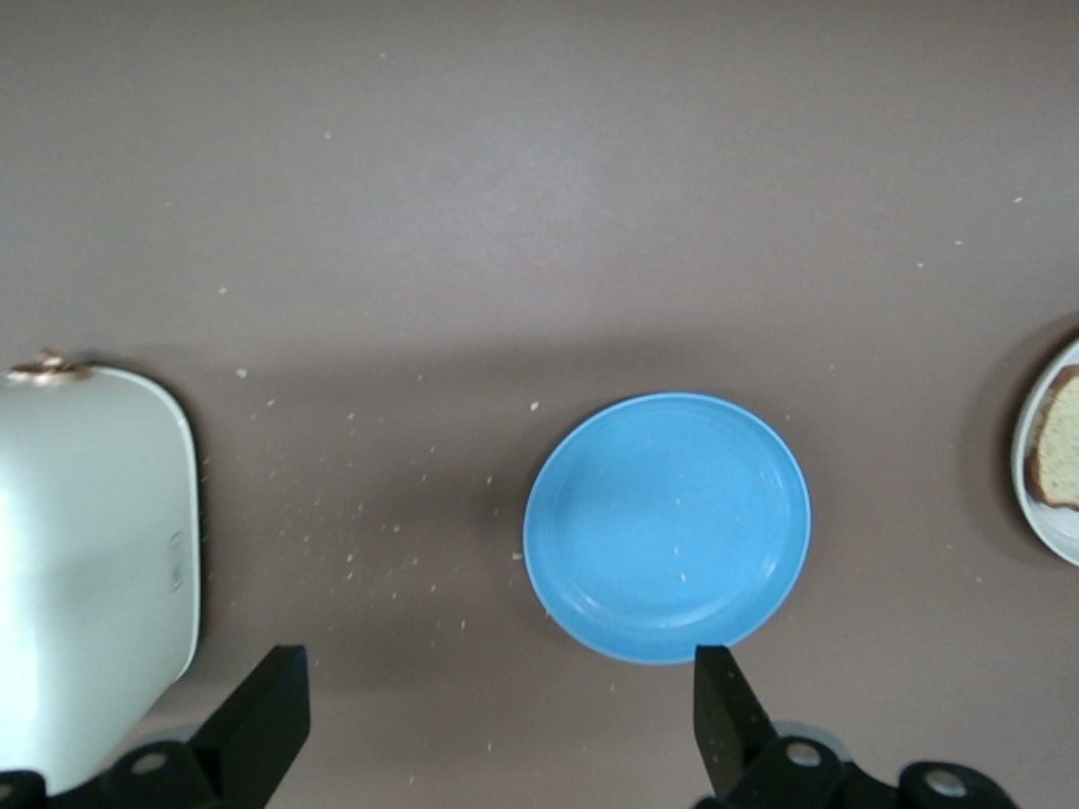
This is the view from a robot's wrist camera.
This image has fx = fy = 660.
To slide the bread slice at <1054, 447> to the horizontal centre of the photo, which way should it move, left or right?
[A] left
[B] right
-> A
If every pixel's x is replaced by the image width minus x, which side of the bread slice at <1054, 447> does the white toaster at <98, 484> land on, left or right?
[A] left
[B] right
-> B
